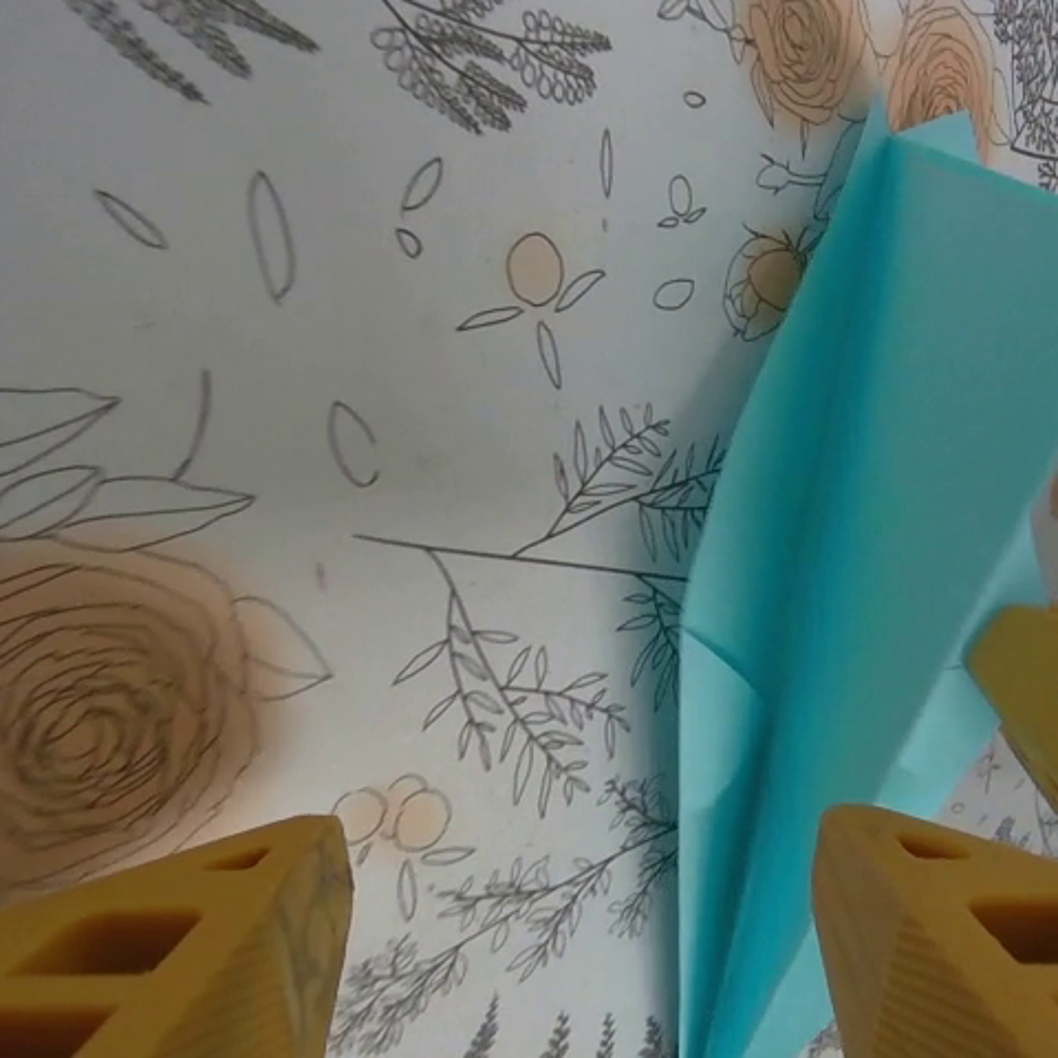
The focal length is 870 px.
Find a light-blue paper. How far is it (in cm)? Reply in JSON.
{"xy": [962, 309], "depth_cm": 13.6}
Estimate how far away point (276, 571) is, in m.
0.101
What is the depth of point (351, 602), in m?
0.108
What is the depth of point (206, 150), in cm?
8.7
